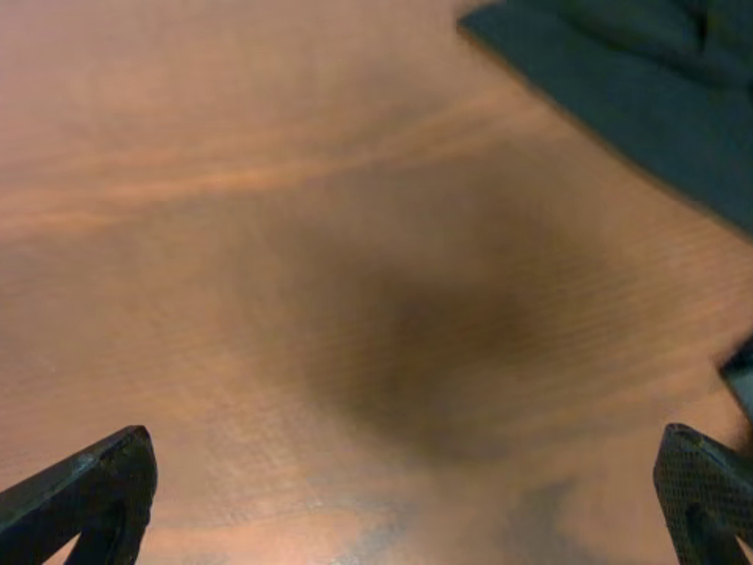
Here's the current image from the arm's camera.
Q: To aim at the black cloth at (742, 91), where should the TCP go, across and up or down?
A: Right by 198 mm, up by 49 mm
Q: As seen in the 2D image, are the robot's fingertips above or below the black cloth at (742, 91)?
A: Below
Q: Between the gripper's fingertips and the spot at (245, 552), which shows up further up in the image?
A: The gripper's fingertips
